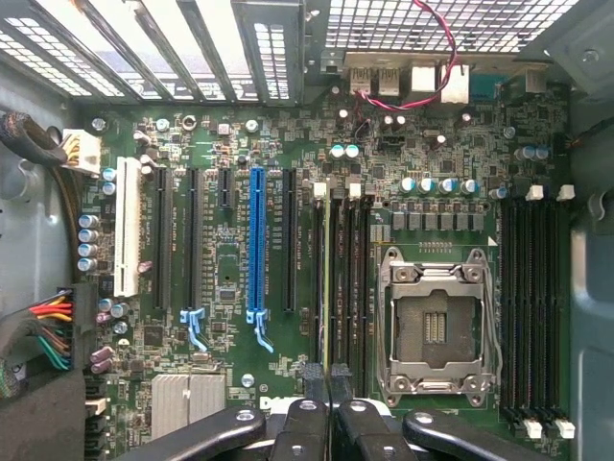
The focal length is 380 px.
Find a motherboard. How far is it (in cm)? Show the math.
Location: (261, 244)
Endpoints: (84, 272), (566, 272)
Size in the image = 566 - 84 = 482 px
Real size ~ 31.9 cm
Distance from the camera = focal length * real size / size in the image = 380 * 31.9 / 482 = 25.1 cm
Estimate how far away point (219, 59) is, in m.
0.188
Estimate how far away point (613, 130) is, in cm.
21.8
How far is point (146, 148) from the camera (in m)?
0.248
